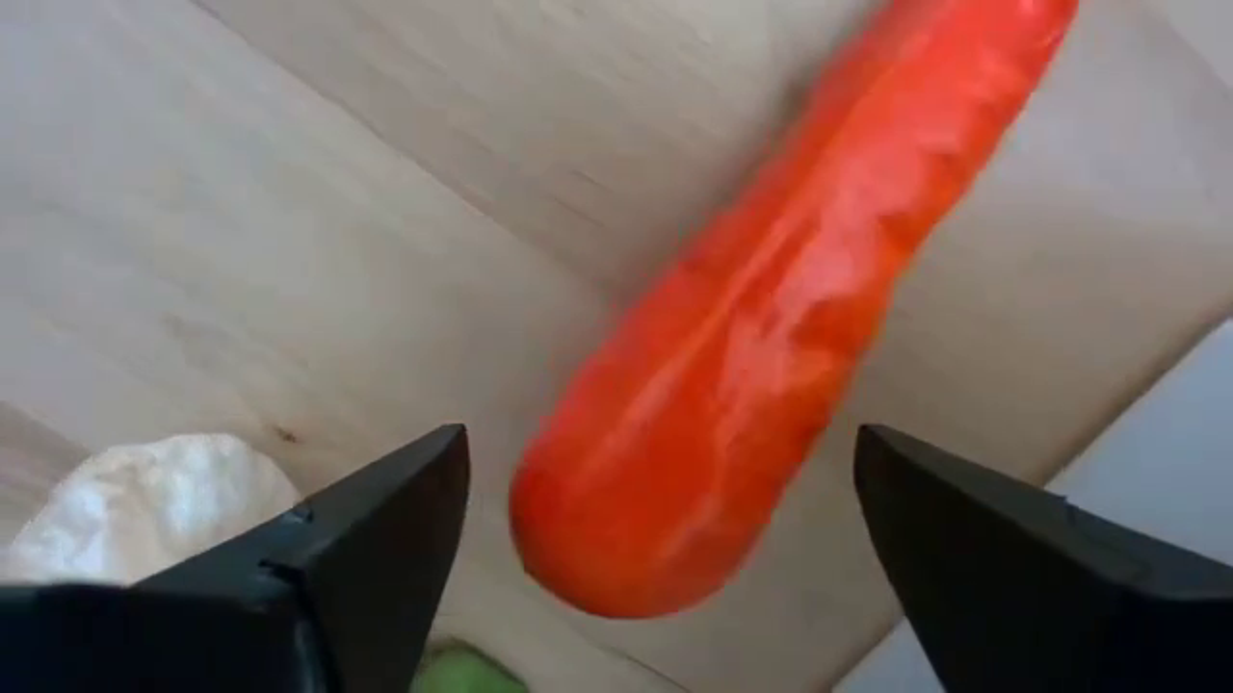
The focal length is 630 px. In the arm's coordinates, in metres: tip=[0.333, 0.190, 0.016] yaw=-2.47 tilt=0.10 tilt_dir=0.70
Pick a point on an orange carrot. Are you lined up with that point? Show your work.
Orange carrot: pixel (771, 328)
Going straight down, the gripper lands at: (677, 454)
Error right in the image ~ 0.012 m
Error up in the image ~ 0.028 m
Image right, in the arm's axes = (cos(yaw), sin(yaw)) = (cos(-2.47), sin(-2.47)) = (-0.783, -0.622)
Image up, in the arm's axes = (-sin(yaw), cos(yaw)) = (0.622, -0.783)
Move = error right * image right + error up * image up = 0.012 * (-0.783, -0.622) + 0.028 * (0.622, -0.783) = (0.008, -0.029) m
Goal = tip + move = (0.333, 0.190) + (0.008, -0.029) = (0.341, 0.161) m
Distance to move = sqrt(0.008**2 + (-0.029)**2) = 0.030 m
Lined up (within 0.02 m)? 0.030 >= 0.02, so no
